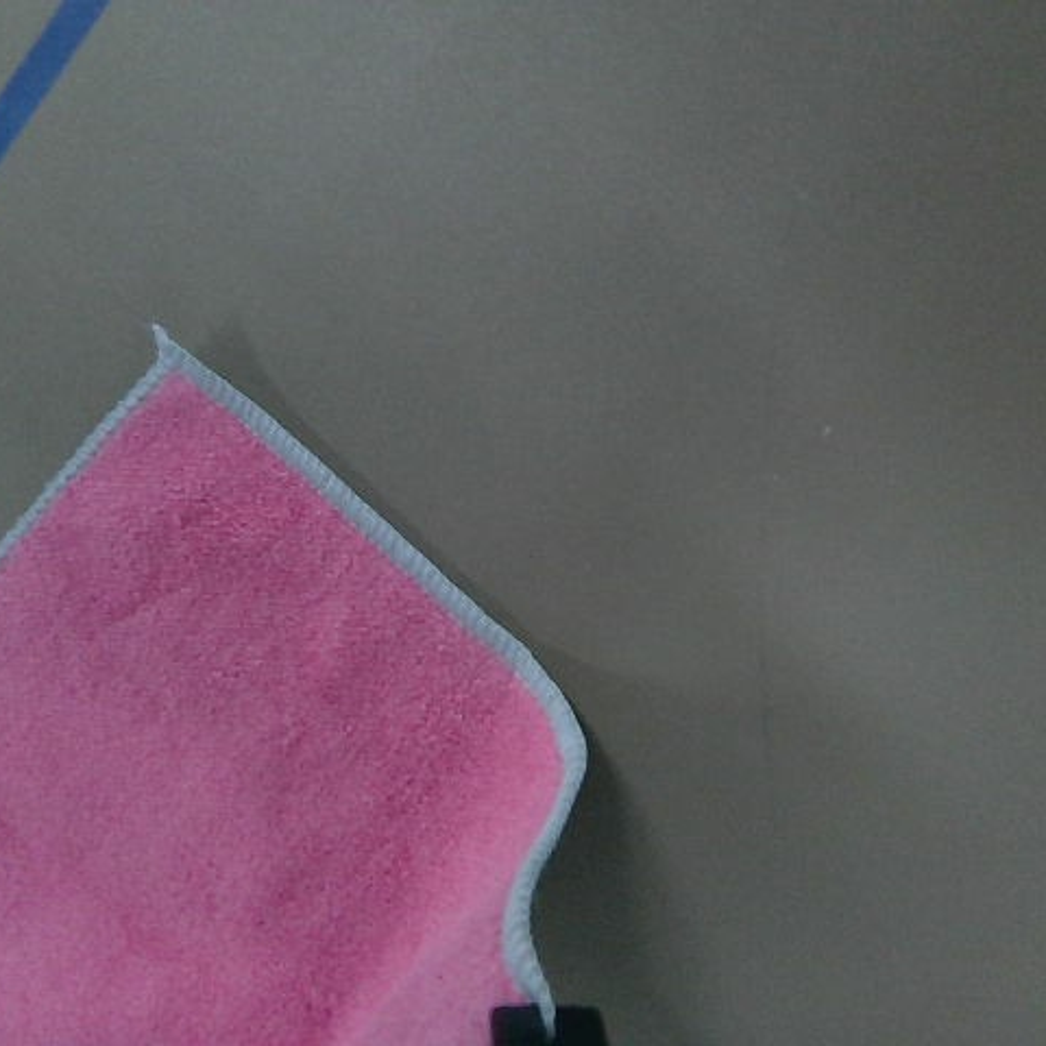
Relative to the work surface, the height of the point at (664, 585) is 0.0 cm.
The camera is 23.6 cm above the work surface.
